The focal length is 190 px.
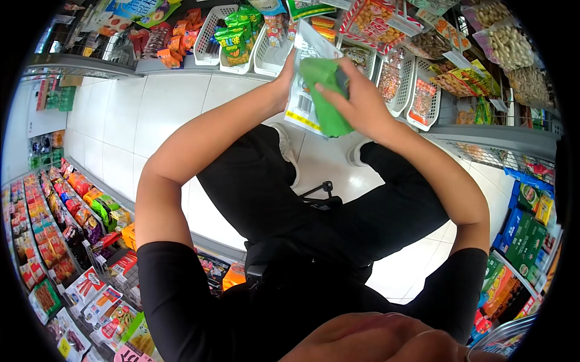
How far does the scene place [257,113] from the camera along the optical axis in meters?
0.271

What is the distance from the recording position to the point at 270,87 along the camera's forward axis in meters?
0.269

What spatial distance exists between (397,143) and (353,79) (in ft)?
0.354

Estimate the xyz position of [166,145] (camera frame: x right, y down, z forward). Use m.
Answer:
(-0.176, -0.056, 0.230)

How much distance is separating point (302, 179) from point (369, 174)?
317 mm

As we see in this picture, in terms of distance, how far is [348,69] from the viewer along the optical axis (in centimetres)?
20.8

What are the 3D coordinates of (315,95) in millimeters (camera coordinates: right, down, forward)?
(47, -136, 264)

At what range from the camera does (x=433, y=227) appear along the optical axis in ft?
0.931

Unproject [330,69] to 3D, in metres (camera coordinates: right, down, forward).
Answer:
(0.059, -0.149, 0.205)

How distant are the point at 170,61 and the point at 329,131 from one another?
735 mm

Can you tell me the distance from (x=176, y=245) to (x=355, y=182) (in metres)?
0.756

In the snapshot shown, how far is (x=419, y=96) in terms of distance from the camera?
513 millimetres

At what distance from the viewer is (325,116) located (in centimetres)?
28.6

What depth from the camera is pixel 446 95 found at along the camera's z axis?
508 mm

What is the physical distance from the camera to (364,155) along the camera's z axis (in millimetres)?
616

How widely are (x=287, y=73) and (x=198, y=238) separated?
861 mm

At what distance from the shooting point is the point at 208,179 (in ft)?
1.142

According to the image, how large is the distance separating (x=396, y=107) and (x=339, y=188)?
16.45 inches
